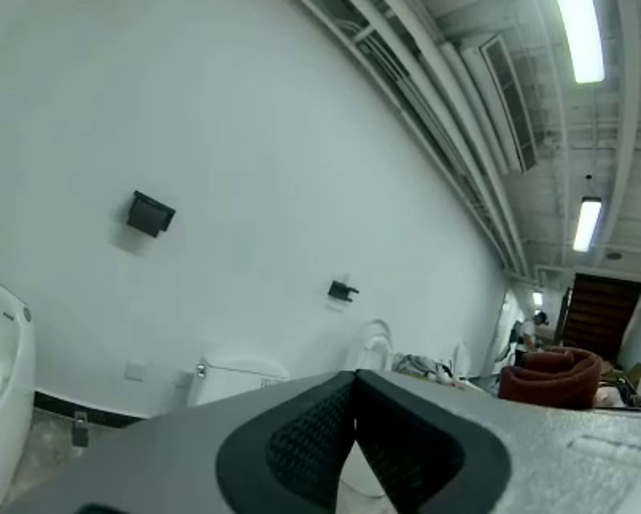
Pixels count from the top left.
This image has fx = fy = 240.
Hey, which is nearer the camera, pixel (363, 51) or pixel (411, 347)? Pixel (363, 51)
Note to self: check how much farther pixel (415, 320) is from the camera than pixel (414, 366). 1.1 ft
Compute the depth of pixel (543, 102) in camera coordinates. 3.8 ft
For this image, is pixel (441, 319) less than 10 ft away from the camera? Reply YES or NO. YES
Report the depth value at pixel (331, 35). 4.1 ft
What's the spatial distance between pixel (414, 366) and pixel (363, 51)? 8.0 ft
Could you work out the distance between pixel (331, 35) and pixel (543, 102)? 5.4 ft
